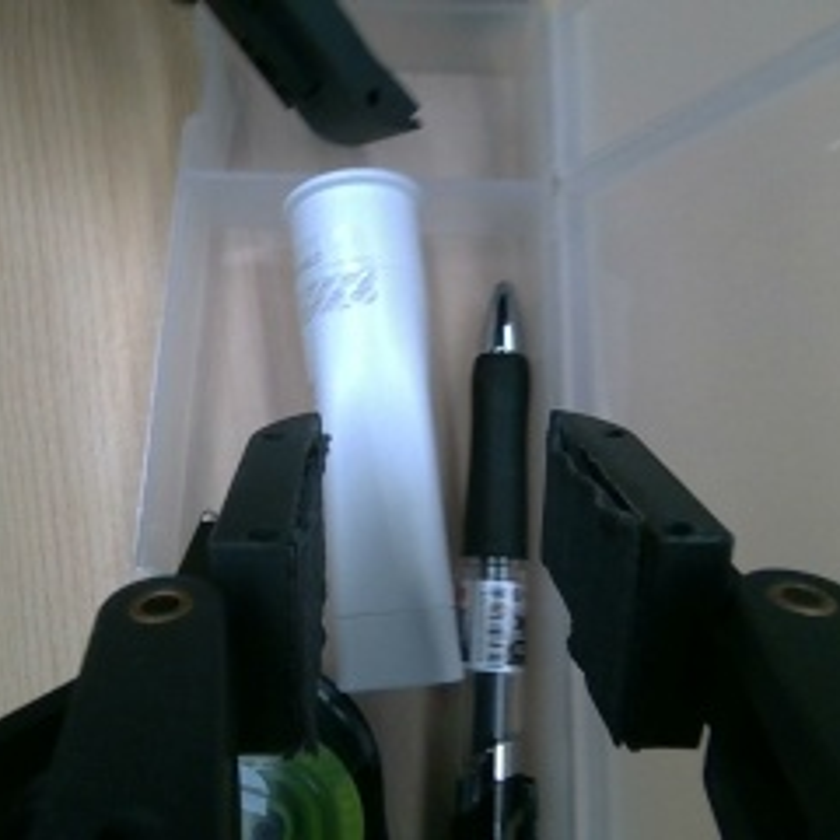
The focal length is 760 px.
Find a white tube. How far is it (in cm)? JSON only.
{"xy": [351, 211], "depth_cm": 13.4}
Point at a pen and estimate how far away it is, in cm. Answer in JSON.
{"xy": [495, 789], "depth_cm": 12.5}
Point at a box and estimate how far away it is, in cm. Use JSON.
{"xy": [778, 190], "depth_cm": 16.6}
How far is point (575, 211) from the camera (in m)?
0.164
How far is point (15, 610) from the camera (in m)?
0.142
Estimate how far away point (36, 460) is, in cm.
14.9
